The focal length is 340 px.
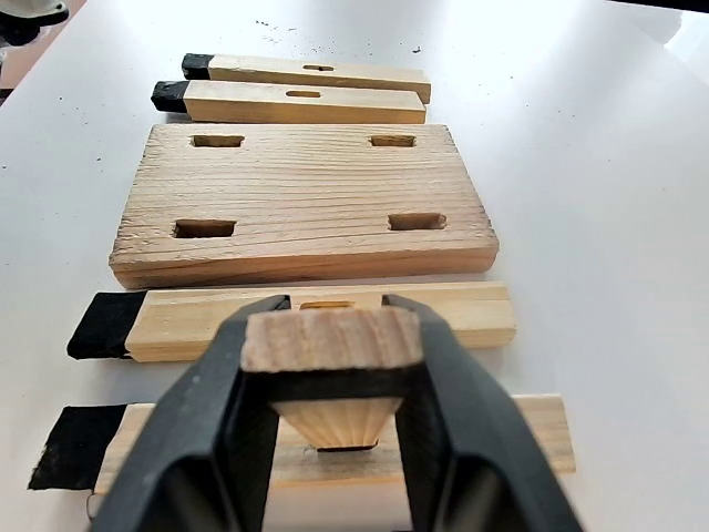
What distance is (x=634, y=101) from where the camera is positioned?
0.354 meters

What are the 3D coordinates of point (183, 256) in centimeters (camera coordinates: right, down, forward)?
(-8.3, -1.5, 17.4)

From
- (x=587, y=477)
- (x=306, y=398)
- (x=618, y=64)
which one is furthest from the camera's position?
(x=618, y=64)

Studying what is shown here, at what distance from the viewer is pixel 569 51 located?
408mm

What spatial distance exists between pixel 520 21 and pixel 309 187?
458 millimetres

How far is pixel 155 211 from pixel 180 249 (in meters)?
0.035

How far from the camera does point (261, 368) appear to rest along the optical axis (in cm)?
6.2

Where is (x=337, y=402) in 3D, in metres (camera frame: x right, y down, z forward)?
(-0.002, 0.024, 0.069)

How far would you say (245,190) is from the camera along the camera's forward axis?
20.0 cm

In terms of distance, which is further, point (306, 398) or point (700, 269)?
point (700, 269)

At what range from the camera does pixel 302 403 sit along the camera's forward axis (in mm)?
69

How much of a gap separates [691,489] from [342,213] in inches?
9.03

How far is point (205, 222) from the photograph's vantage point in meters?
0.187

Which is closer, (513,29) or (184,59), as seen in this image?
(184,59)

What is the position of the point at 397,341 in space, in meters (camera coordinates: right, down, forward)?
(0.010, 0.011, 0.065)

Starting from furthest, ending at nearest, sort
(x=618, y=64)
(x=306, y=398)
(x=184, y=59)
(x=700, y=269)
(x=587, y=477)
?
(x=618, y=64) > (x=184, y=59) > (x=700, y=269) > (x=587, y=477) > (x=306, y=398)

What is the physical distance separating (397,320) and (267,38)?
1.460 feet

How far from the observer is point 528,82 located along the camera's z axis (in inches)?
14.21

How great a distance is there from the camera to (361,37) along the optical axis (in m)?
0.398

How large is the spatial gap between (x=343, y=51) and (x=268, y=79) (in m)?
0.121

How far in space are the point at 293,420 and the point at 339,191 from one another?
153 mm

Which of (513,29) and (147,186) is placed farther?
(513,29)

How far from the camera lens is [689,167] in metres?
0.300
